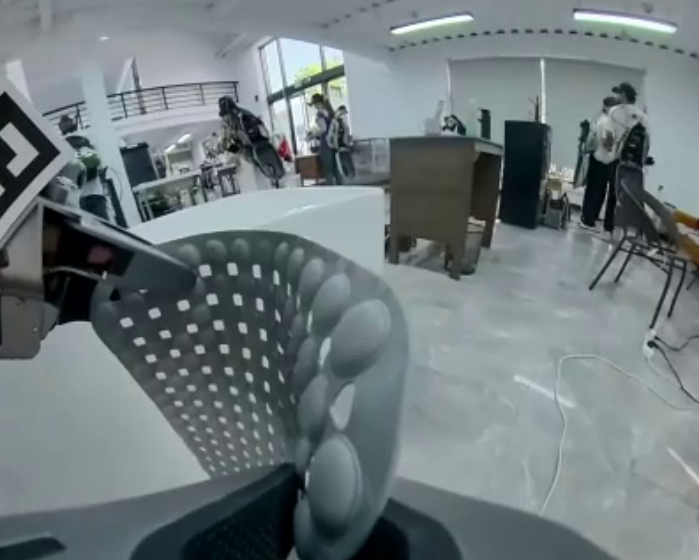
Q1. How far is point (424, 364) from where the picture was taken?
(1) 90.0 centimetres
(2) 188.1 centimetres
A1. 1

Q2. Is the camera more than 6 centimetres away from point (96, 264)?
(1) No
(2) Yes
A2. 2

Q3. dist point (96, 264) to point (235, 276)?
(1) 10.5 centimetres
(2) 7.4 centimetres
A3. 1

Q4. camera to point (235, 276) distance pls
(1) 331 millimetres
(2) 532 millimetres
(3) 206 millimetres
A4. 3

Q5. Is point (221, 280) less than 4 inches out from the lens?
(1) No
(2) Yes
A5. 1

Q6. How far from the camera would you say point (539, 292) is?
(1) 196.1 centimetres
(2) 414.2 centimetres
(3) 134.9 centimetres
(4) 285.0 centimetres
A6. 3

